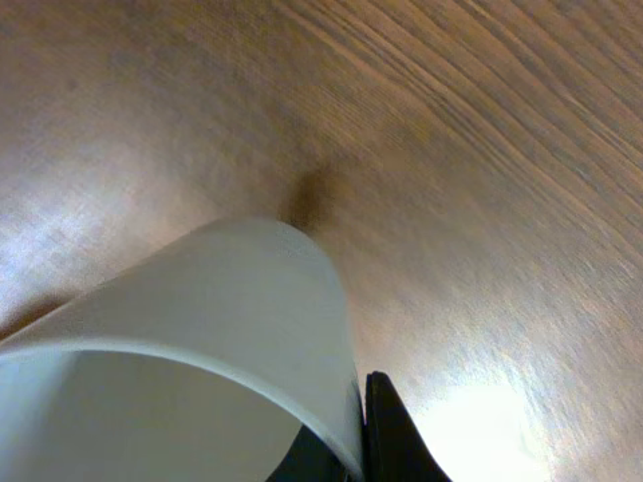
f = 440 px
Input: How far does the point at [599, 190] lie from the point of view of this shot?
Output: 13.6 centimeters
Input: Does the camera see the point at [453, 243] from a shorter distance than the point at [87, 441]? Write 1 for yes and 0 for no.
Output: 0
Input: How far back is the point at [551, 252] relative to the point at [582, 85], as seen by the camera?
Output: 2.1 centimeters
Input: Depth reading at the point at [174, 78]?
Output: 15.1 centimeters
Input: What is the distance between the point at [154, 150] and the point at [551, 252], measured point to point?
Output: 14.6 centimeters
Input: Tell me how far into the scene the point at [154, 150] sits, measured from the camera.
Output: 16.2 centimeters
